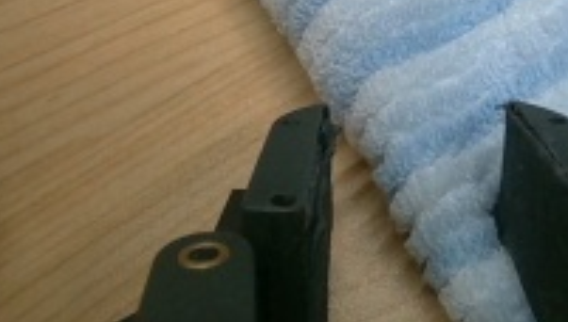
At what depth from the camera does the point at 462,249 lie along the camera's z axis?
97 millimetres

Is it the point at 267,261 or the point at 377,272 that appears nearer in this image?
the point at 267,261

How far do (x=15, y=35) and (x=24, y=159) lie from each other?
3.2cm

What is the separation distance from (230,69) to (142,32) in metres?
0.02

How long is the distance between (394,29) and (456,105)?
2.0 cm

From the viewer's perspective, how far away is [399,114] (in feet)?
0.37

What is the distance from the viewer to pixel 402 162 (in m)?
0.11

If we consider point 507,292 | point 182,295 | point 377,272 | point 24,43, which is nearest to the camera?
point 182,295

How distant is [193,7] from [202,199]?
0.158 ft

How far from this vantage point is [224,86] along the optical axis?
5.17 inches

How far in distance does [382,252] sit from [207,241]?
49mm

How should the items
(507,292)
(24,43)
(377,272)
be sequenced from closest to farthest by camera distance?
(507,292) → (377,272) → (24,43)

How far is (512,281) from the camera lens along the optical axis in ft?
0.29

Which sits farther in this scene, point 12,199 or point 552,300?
point 12,199

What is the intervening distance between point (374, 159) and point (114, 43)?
0.06 meters

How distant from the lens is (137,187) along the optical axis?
0.12 m

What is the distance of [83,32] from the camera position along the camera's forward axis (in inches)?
5.50

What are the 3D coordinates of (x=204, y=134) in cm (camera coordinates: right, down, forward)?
(-1.6, -0.6, 12.6)

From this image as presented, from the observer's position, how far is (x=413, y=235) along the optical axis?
0.11 metres

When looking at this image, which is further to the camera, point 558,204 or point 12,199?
point 12,199

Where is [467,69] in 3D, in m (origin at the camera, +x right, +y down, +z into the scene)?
(0.036, -0.018, 0.116)

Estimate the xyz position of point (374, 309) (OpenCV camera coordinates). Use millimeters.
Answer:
(16, 26, 108)

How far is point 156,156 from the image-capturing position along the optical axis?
0.12 metres
